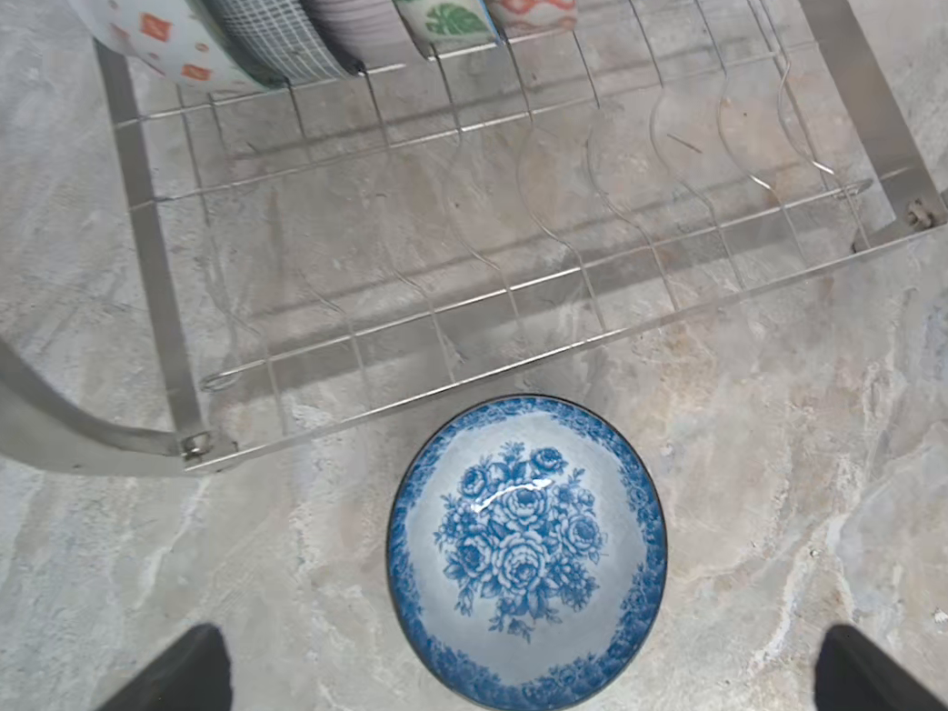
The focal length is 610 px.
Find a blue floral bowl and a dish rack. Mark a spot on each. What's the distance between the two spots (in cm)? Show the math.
Blue floral bowl: at (528, 516), depth ~ 30.6 cm
Dish rack: at (394, 233), depth ~ 33.8 cm
Offset across the image ~ 15.5 cm
Depth offset = 33.8 - 30.6 = 3.2 cm
Straight-line distance = sqrt(offset across the image**2 + depth offset**2) = sqrt(15.5**2 + 3.2**2) = 15.8 cm
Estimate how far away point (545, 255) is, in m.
0.346
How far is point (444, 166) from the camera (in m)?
0.351
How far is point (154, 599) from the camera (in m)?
0.284
